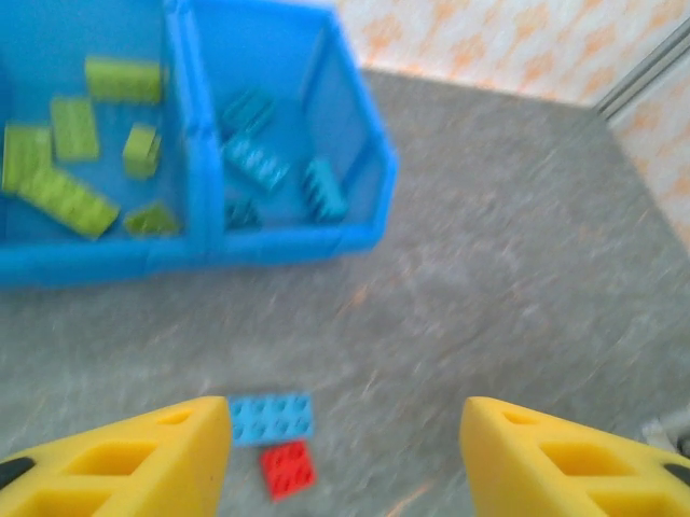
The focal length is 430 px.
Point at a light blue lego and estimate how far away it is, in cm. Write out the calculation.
Position in the image: (327, 201)
Edges: (307, 199), (338, 185)
Apparent size = √((338 − 307)² + (199 − 185)²) = 34 px
Physical size ≈ 3.4 cm
Depth = focal length × physical size / apparent size = 430 × 3.4 / 34 = 43.0 cm
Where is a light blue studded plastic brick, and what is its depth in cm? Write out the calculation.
Position in the image: (264, 419)
Edges: (270, 395), (274, 443)
Apparent size = √((274 − 270)² + (443 − 395)²) = 48 px
Physical size ≈ 3.3 cm
Depth = focal length × physical size / apparent size = 430 × 3.3 / 48 = 29.6 cm
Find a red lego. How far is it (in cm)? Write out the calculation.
Position in the image: (288, 469)
Edges: (265, 478), (311, 462)
Apparent size = √((311 − 265)² + (478 − 462)²) = 49 px
Physical size ≈ 3.4 cm
Depth = focal length × physical size / apparent size = 430 × 3.4 / 49 = 29.8 cm
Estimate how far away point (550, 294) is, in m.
0.49
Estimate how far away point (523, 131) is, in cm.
64.3
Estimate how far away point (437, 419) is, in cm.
37.2
